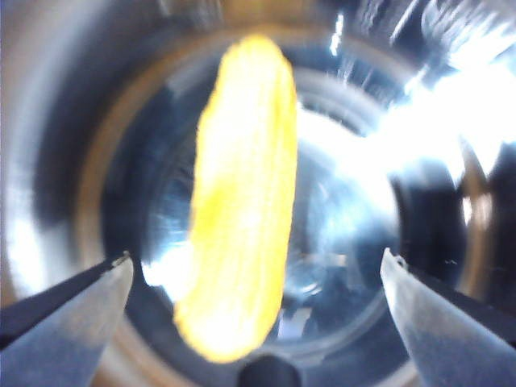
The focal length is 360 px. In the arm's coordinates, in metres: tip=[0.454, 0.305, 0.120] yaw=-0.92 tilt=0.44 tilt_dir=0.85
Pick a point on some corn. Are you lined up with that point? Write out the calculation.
Corn: pixel (239, 189)
Spot straight below the gripper: (269, 253)
Offset right in the picture ≈ -0.014 m
Offset up in the picture ≈ 0.028 m
Picture right, in the arm's axes = (cos(yaw), sin(yaw)) = (cos(-0.92), sin(-0.92)) = (0.606, -0.796)
Picture up, in the arm's axes = (-sin(yaw), cos(yaw)) = (0.796, 0.606)
Move = offset right × picture right + offset up × picture up = -0.014 × (0.606, -0.796) + 0.028 × (0.796, 0.606) = (0.014, 0.028) m
Goal = tip + move = (0.454, 0.305) + (0.014, 0.028) = (0.468, 0.333) m
Distance to move = √(0.014² + 0.028²) = 0.031 m
Lined up (within 0.02 m)? 0.031 ≥ 0.02, so no
